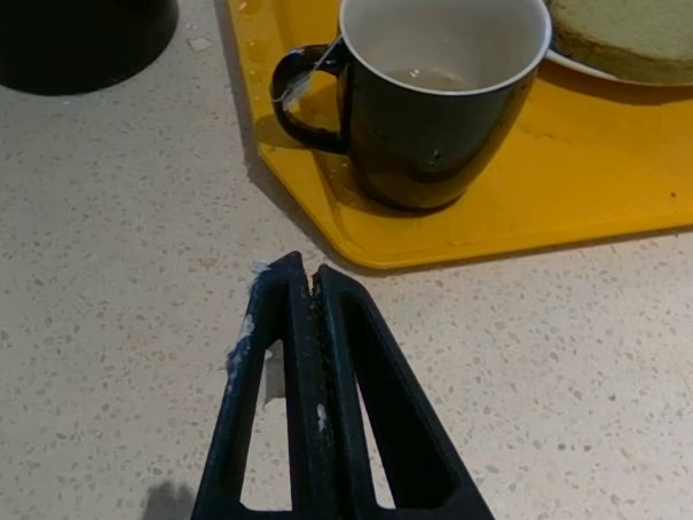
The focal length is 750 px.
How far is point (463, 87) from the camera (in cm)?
37.8
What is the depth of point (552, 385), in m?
0.342
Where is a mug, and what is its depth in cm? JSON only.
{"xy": [435, 54], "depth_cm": 37.5}
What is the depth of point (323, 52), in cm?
32.2
